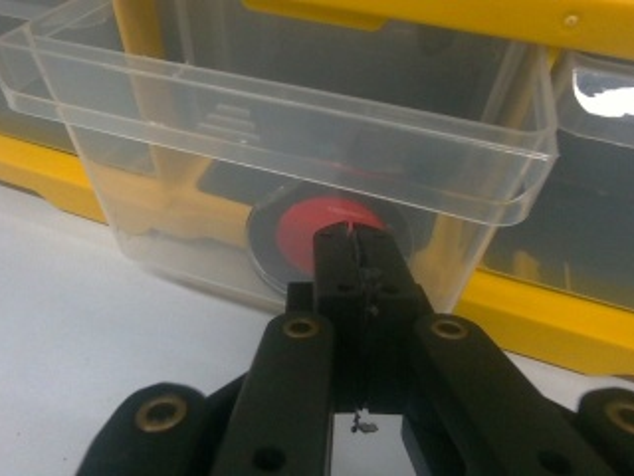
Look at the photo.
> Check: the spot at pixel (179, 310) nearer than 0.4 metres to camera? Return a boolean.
true
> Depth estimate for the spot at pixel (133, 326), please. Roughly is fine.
~0.16 metres
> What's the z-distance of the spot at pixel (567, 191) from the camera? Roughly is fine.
~0.12 metres
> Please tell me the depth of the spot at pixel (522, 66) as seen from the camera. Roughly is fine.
~0.10 metres
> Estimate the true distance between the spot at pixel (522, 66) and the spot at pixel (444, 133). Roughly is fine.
~0.03 metres
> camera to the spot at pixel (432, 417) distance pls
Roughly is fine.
~0.07 metres
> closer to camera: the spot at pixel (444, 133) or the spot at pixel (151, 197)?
the spot at pixel (444, 133)
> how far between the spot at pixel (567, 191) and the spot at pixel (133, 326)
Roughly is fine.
~0.15 metres
